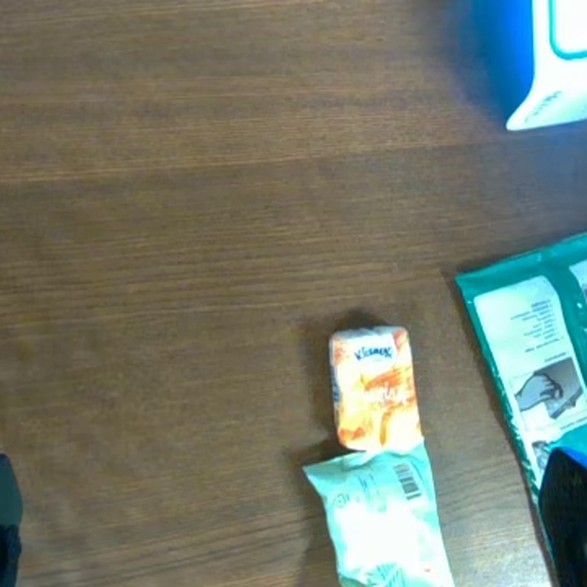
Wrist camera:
1. After spinning the image a full circle, would the pale green packet at (555, 307) lie left or right of centre?
Right.
2. If someone blew on the pale green packet at (555, 307) from the side facing away from the middle of the photo, which way would it drift in the image, right or left?
Left.
